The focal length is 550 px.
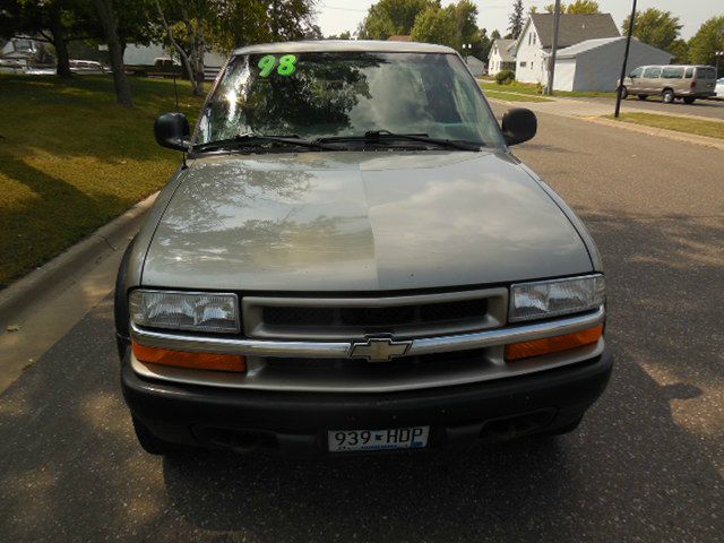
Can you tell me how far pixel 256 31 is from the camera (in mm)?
21625

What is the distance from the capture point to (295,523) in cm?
213

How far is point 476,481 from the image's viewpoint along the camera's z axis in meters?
2.32

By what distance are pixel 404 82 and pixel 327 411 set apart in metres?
2.22

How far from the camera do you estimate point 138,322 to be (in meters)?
1.91

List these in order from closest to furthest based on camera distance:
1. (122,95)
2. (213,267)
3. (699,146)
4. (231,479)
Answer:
(213,267), (231,479), (699,146), (122,95)

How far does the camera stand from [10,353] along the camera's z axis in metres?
3.48

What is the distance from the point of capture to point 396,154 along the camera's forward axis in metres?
2.88

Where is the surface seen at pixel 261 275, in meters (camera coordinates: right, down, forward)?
(-0.33, 0.01, 1.81)

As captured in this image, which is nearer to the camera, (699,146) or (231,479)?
(231,479)

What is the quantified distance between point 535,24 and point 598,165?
6069cm

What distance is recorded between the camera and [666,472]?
2381mm

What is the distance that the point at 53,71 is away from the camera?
32.4 metres

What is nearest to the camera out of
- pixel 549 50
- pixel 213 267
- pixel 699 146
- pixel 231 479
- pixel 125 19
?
pixel 213 267

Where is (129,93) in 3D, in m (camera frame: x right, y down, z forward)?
(-6.70, -5.14, 16.00)

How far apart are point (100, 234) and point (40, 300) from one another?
1.40 m

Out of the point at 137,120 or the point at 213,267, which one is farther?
the point at 137,120

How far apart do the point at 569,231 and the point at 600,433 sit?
3.66 feet

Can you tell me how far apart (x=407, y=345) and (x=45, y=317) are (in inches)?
129

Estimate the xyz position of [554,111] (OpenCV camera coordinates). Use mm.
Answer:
(8567, -7110, 24641)

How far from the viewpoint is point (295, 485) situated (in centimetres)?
231

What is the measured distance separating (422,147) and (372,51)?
3.03 feet

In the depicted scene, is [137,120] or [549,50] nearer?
[137,120]
